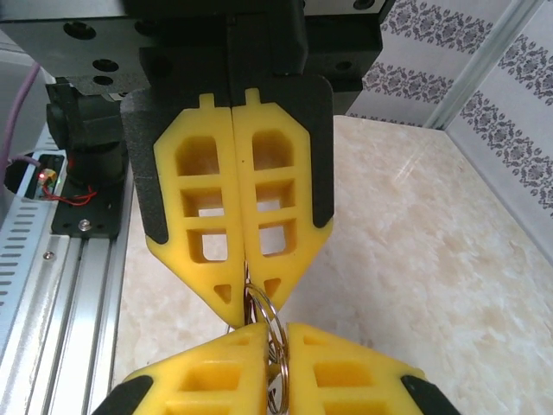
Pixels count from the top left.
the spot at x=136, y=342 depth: 13.1 inches
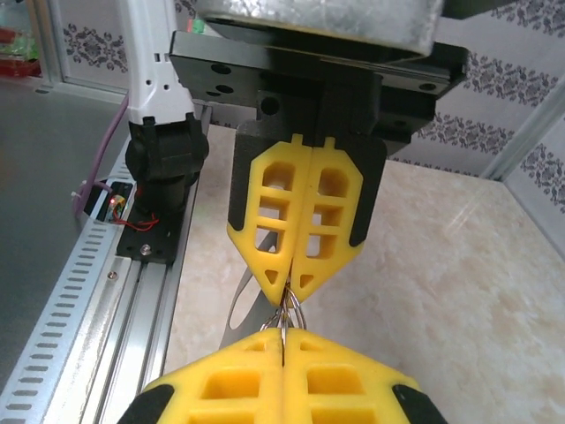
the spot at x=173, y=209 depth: 18.4 inches
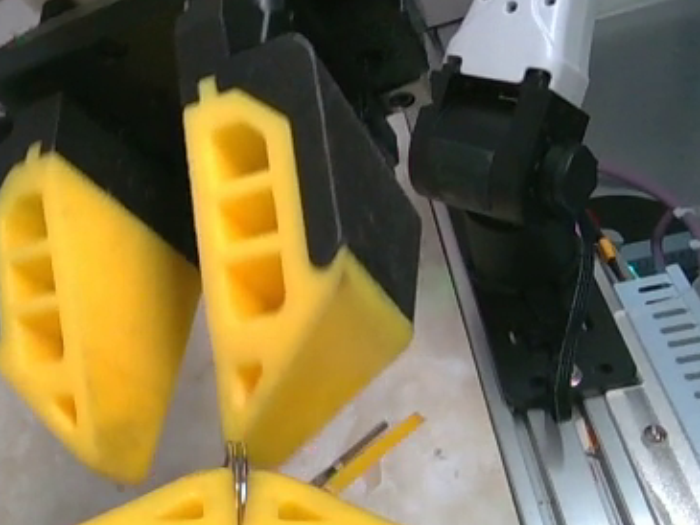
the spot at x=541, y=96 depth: 14.8 inches
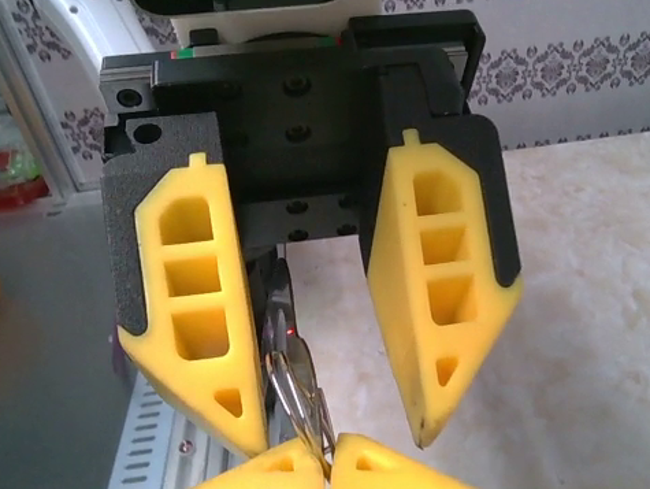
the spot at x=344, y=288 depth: 20.2 inches
